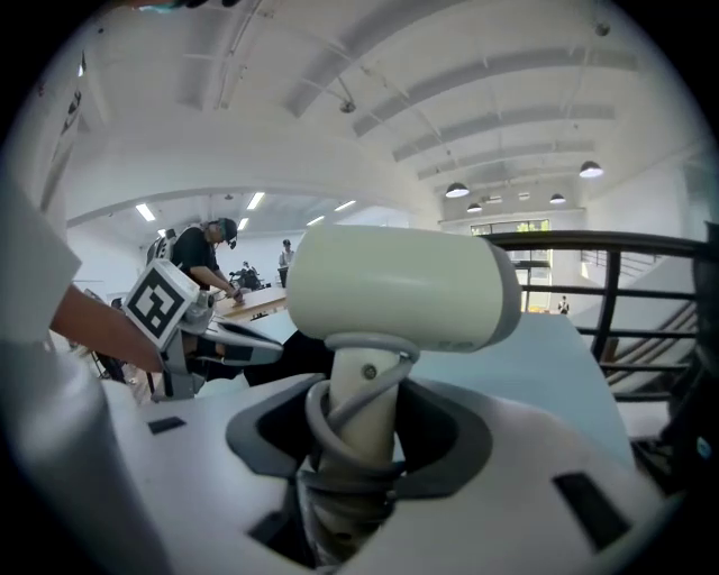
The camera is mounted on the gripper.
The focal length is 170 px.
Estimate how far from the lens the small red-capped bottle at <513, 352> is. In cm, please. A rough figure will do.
not in frame
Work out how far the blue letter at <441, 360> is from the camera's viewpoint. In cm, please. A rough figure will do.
blue letter not visible
